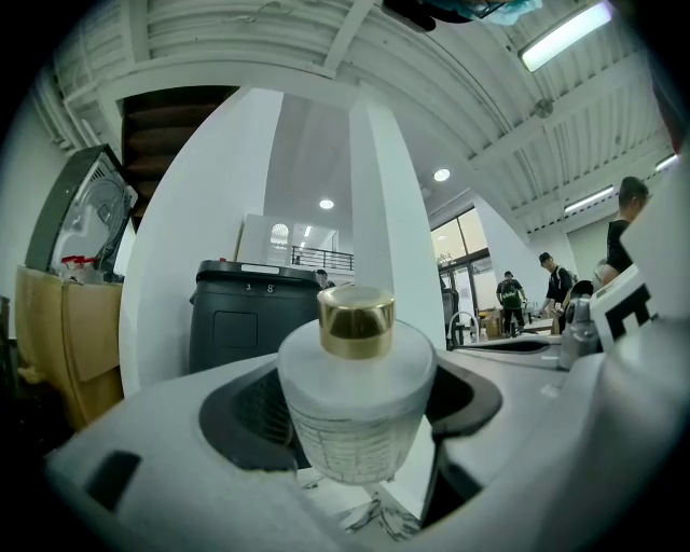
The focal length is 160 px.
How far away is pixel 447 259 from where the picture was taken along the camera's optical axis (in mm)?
5712

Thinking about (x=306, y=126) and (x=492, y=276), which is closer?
(x=306, y=126)

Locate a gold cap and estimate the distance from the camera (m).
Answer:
[356, 322], 0.067 m

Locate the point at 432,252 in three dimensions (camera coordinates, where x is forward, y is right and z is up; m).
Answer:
(0.528, 0.290, 0.070)

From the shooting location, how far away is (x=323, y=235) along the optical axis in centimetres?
681.4

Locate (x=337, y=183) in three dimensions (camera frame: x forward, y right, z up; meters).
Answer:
(5.201, -0.395, 3.082)

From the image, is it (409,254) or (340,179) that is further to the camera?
(340,179)

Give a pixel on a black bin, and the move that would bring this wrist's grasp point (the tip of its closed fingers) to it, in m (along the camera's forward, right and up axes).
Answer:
(253, 318), offset (0.410, -0.348, -0.109)

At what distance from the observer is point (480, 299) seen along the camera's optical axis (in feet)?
15.041

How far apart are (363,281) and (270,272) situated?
33.4cm

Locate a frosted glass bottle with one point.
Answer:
(356, 404)

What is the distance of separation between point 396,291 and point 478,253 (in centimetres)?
604.0

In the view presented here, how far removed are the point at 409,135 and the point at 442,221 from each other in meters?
5.566

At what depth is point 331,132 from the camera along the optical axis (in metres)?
3.642

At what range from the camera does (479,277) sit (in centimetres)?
472.9

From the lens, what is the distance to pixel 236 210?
4.201 feet

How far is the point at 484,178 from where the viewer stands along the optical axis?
156.2cm

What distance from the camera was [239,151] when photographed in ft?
3.149

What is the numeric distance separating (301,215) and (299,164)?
84.72 inches

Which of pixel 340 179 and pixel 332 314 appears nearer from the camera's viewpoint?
pixel 332 314
